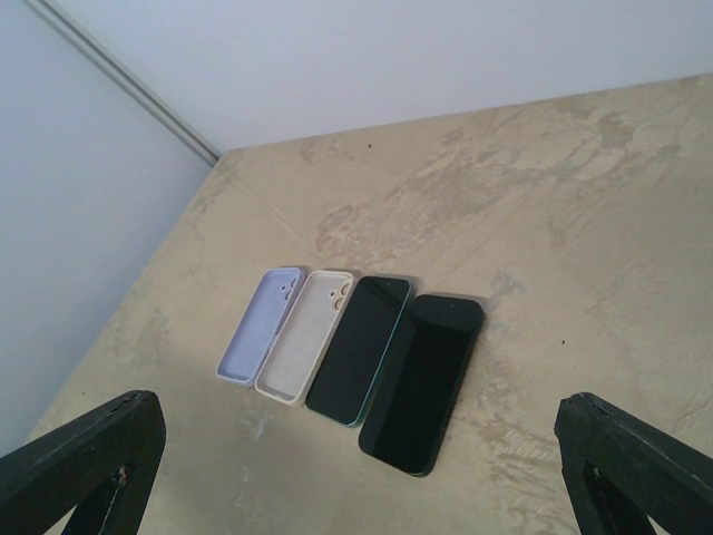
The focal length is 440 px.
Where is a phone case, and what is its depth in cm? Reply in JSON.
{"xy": [285, 376], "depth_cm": 45.7}
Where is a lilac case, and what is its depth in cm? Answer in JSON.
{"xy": [281, 284], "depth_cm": 55.0}
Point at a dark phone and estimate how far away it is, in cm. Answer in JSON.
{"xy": [345, 378], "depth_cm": 40.6}
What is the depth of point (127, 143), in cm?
85.1
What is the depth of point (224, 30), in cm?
60.2
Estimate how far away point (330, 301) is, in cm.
48.2
